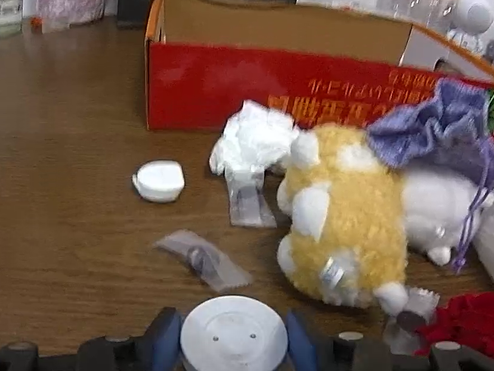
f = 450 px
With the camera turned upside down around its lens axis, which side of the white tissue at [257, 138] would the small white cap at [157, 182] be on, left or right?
right
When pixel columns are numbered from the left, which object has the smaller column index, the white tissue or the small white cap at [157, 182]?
the small white cap
